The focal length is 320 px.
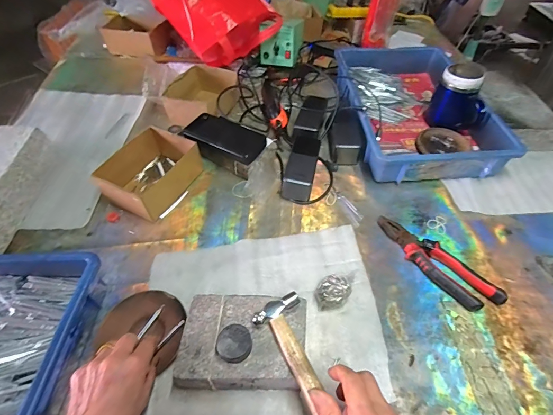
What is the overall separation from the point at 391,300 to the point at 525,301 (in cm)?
20.8

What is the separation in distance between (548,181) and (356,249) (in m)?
0.466

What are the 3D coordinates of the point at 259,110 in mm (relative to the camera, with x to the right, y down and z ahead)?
(-40, -234, 774)

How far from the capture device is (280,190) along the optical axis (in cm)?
60.1

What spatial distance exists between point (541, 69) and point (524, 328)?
5.008 feet

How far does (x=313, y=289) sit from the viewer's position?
1.582 feet

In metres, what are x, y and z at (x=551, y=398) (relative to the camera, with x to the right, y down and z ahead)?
(0.351, 0.243, 0.384)

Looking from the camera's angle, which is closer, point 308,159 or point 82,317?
point 82,317

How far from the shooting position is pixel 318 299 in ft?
1.538

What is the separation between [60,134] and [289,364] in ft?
2.276

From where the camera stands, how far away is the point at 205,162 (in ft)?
2.161

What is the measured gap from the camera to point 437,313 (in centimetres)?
45.8

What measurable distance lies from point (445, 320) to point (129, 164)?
60.0cm

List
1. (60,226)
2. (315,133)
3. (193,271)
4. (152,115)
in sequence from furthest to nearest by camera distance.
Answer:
(152,115) → (315,133) → (60,226) → (193,271)

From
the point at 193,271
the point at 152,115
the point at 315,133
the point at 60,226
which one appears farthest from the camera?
the point at 152,115

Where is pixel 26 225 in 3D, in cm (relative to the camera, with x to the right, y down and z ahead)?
(-43.3, 3.1, 58.1)

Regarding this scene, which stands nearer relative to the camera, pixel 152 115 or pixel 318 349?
pixel 318 349

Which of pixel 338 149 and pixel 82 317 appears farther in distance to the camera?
pixel 338 149

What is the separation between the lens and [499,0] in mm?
1164

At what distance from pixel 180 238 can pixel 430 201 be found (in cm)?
45.9

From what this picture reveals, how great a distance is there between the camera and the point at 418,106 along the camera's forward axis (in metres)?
0.771

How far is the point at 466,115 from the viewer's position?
0.673 m

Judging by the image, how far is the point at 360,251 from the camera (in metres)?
0.523
